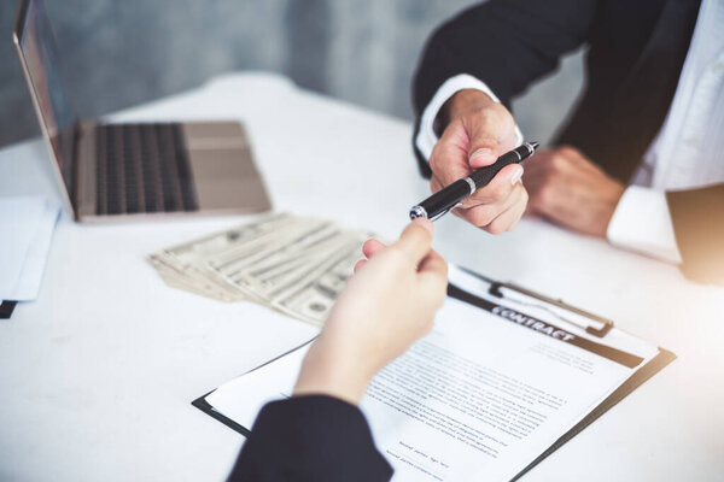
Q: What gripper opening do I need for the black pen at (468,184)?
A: I'd put it at 14mm.
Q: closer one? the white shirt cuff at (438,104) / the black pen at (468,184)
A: The black pen is in front.
